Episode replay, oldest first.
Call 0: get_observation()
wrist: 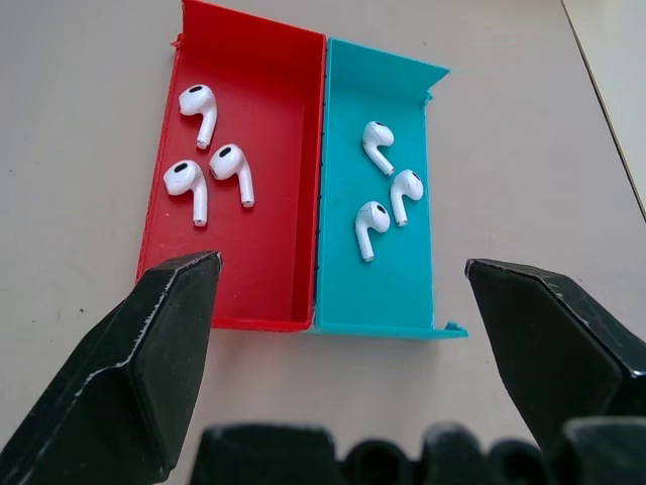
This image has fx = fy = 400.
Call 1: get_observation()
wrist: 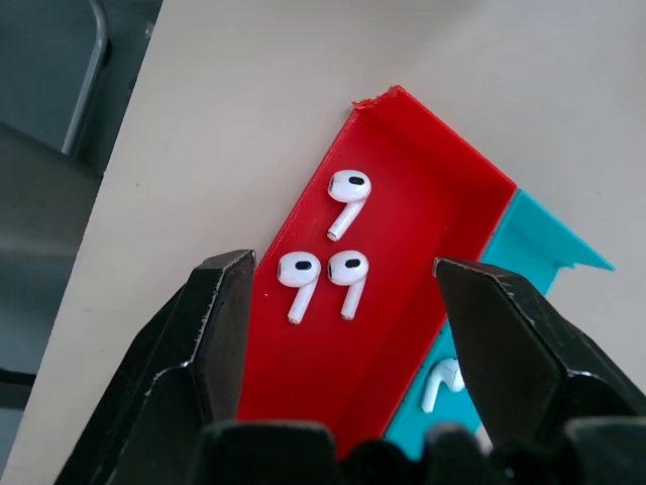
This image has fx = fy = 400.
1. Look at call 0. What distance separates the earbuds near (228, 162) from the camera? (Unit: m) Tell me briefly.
Maybe 0.189 metres.
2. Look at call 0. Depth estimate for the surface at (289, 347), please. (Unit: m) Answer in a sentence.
That's 0.186 metres.
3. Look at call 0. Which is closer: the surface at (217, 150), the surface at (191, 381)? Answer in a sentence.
The surface at (191, 381) sits closer.
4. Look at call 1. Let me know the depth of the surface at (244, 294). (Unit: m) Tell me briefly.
Looks like 0.091 metres.
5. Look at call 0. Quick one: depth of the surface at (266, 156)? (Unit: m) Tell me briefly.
Around 0.208 metres.
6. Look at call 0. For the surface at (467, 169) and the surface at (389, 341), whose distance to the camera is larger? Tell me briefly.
The surface at (467, 169), I'd say.
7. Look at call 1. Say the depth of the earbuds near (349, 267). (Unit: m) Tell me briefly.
Estimated at 0.174 metres.
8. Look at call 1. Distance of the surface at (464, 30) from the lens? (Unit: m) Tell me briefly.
0.200 metres, roughly.
